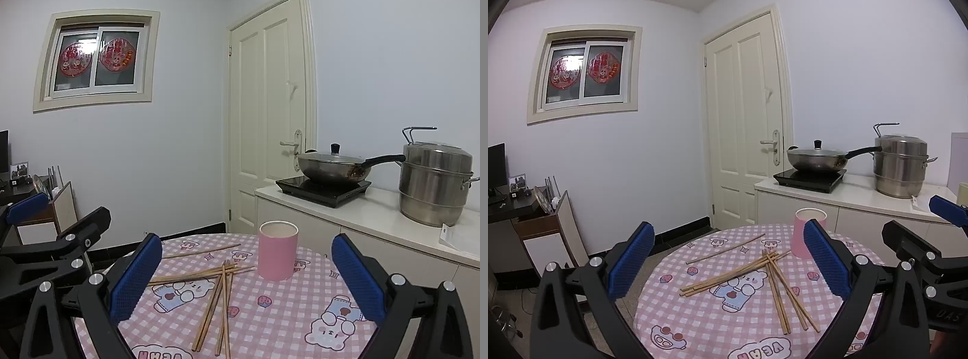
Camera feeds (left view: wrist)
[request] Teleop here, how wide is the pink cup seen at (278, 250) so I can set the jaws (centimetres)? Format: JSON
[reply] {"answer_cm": 7.8}
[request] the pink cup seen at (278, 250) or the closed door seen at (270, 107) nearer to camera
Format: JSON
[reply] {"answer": "pink cup"}
